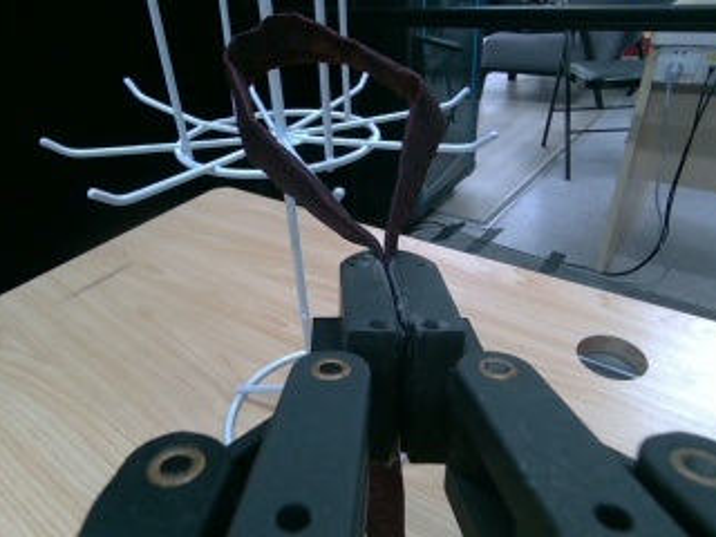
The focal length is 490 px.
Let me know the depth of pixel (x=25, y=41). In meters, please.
0.69

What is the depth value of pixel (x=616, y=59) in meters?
2.21

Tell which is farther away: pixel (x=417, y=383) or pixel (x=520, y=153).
pixel (x=520, y=153)

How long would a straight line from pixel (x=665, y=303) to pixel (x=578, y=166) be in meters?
1.02

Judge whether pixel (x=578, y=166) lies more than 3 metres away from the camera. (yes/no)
No.

